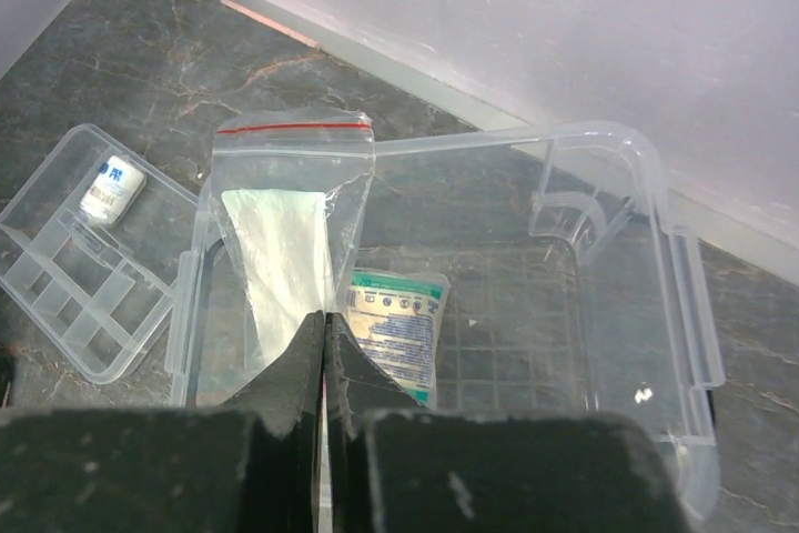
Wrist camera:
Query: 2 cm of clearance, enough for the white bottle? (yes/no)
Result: no
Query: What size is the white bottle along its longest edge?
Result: 6.2 cm
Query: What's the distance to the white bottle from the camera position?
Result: 39.7 cm
